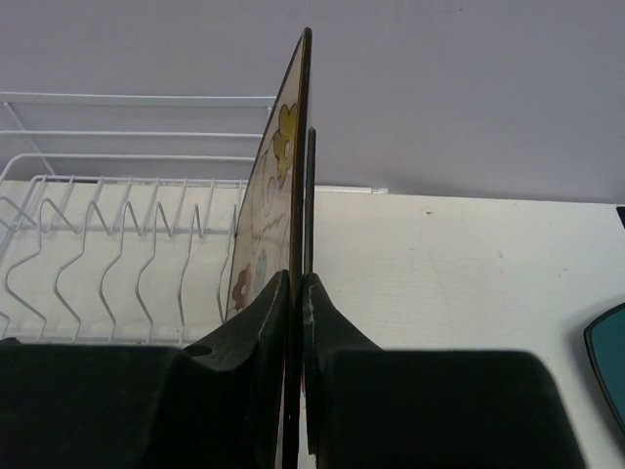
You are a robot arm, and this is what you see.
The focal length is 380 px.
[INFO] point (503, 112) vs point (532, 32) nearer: Point (532, 32)
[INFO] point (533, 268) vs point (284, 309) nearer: Point (284, 309)
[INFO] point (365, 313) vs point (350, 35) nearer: Point (350, 35)
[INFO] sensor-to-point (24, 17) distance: 27.3cm
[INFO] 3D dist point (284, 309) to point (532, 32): 28.4cm
